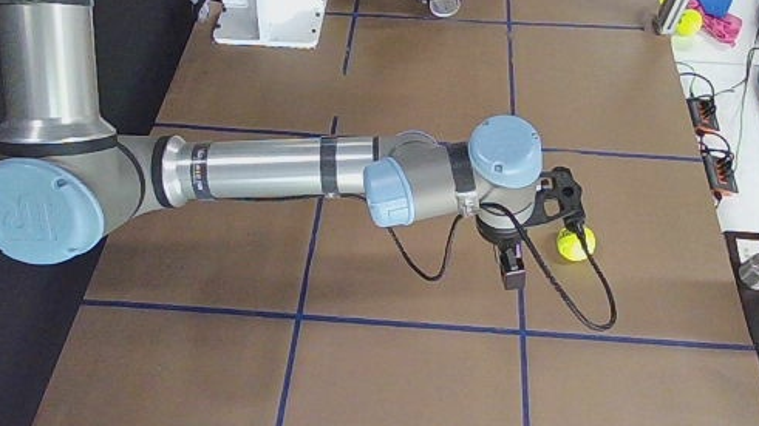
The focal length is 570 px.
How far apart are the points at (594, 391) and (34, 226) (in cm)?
84.5
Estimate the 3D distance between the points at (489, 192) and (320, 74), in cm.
83.8
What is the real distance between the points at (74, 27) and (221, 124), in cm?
70.2
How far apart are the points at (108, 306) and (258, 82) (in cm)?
57.6
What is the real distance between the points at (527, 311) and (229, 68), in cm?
87.7
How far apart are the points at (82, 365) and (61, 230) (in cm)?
53.4
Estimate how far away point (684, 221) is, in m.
1.130
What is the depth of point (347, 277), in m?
1.063
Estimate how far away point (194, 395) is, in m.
0.947
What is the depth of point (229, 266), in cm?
107.8
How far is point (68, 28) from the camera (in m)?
0.571
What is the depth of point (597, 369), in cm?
96.7
